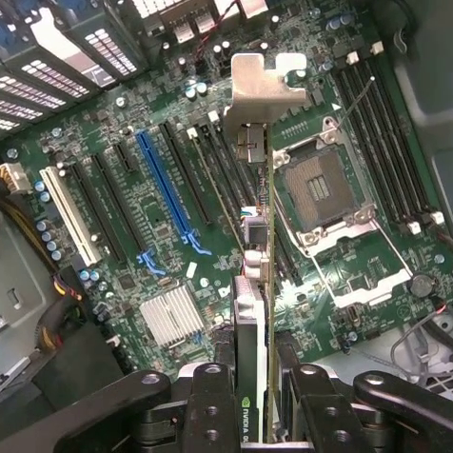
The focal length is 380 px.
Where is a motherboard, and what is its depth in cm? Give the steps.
Location: (144, 198)
Edges: (59, 265), (416, 140)
Span in pixels = sqrt((416 - 59)^2 + (265 - 140)^2) = 378 px
Actual span: about 31.8 cm
Distance from the camera = focal length * actual span / span in pixels = 380 * 31.8 / 378 = 32.0 cm
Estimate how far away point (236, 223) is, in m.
0.314
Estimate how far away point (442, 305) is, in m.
0.319
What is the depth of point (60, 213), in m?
0.303
